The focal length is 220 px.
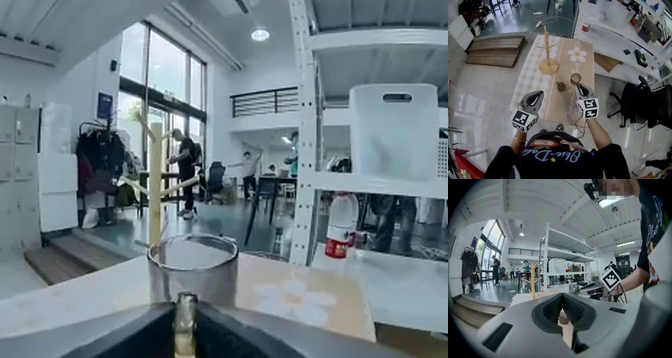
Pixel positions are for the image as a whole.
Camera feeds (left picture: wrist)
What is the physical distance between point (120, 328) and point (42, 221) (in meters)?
3.02

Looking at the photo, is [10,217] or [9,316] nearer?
[9,316]

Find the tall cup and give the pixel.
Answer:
[191, 263]

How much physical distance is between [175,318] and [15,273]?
2.65 metres

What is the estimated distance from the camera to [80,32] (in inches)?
80.75

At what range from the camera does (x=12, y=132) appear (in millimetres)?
1772

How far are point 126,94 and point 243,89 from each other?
3.78 m

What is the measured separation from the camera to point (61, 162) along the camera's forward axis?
228.6cm

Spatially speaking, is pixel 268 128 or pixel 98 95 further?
pixel 268 128

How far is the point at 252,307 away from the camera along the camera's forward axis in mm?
384

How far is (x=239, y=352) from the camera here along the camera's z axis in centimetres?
6.6

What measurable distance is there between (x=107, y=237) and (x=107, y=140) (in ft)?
4.42

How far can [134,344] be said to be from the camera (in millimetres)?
63

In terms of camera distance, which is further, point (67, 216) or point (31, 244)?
point (67, 216)

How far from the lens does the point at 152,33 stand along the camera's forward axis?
4295mm

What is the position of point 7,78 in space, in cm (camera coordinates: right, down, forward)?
(-267.6, -138.9, 185.4)

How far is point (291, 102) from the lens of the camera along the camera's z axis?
5981 mm

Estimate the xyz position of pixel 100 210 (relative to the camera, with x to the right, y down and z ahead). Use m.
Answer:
(-1.822, 0.448, 2.876)
